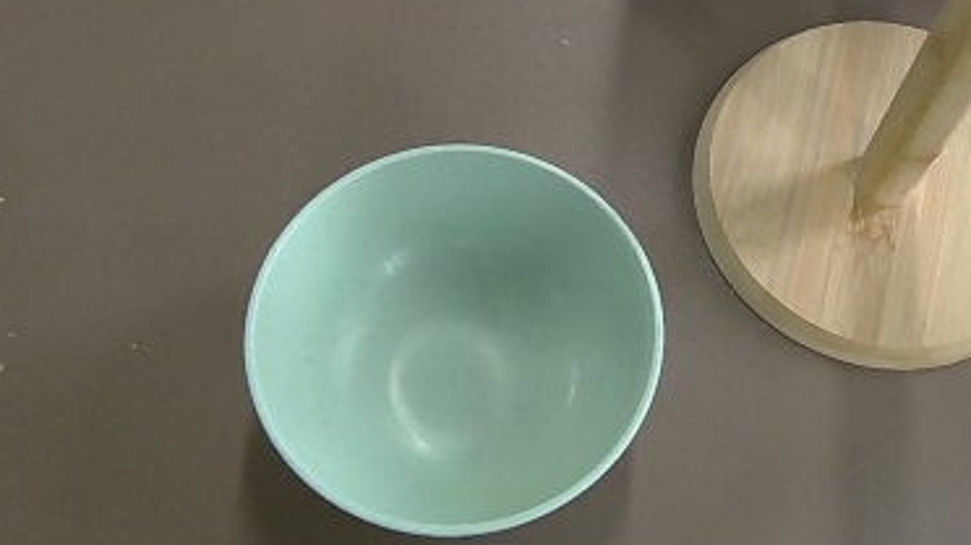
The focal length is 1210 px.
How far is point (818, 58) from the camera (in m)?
0.496
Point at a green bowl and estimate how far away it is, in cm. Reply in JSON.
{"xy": [452, 345], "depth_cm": 43.4}
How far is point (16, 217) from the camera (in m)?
0.454
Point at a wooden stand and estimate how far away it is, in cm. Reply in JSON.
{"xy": [883, 204], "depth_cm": 46.5}
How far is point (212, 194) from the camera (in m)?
0.464
